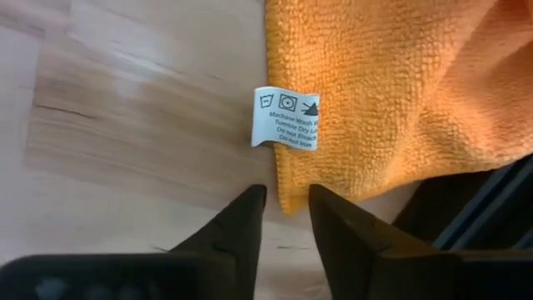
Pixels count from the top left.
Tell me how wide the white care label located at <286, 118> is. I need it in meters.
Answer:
0.019 meters.
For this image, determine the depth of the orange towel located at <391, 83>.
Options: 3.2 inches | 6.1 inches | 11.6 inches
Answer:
3.2 inches
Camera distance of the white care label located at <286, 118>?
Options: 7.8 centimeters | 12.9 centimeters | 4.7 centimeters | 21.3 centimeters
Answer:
7.8 centimeters
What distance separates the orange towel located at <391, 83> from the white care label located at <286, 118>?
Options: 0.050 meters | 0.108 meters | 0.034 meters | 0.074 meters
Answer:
0.034 meters
